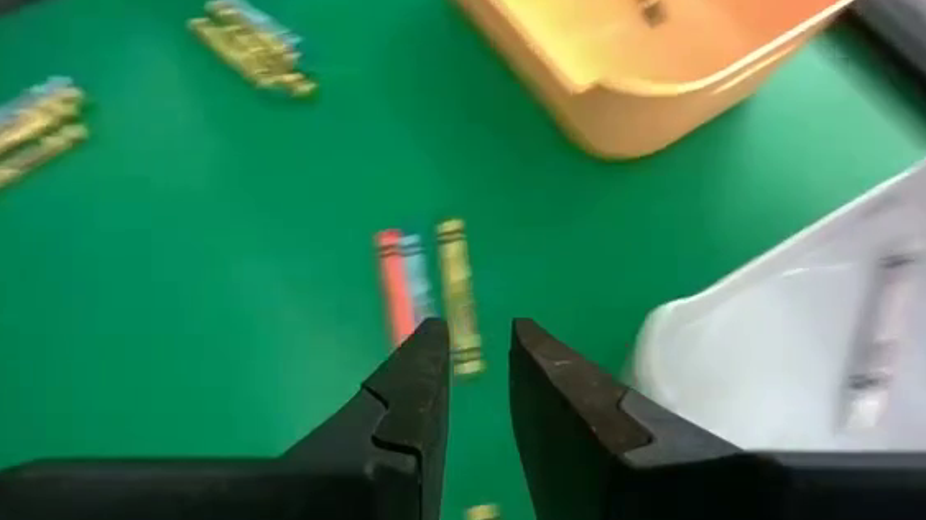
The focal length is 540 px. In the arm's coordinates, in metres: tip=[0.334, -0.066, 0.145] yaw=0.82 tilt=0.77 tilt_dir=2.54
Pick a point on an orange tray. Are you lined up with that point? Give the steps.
Orange tray: at (640, 45)
Going straight down, the gripper lands at: (506, 428)
Error right in the image ≈ 0.086 m
Error up in the image ≈ 0.209 m
Image right, in the arm's axes = (cos(yaw), sin(yaw)) = (cos(0.82), sin(0.82)) = (0.682, 0.731)
Image up, in the arm's axes = (-sin(yaw), cos(yaw)) = (-0.731, 0.682)
Move = error right × image right + error up × image up = 0.086 × (0.682, 0.731) + 0.209 × (-0.731, 0.682) = (-0.094, 0.205) m
Goal = tip + move = (0.334, -0.066) + (-0.094, 0.205) = (0.240, 0.139) m
Distance to move = √((-0.094)² + 0.205²) = 0.226 m
Lined up (within 0.02 m)? 0.226 ≥ 0.02, so no
